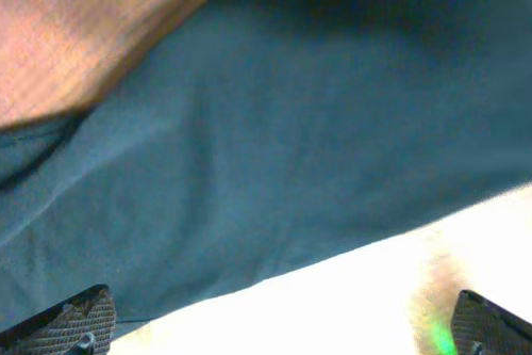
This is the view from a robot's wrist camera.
[request] Left or right of the claw is the black fabric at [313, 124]?
[reply] right
[request] depth of the black fabric
Use cm.
[reply] ~15.9 cm
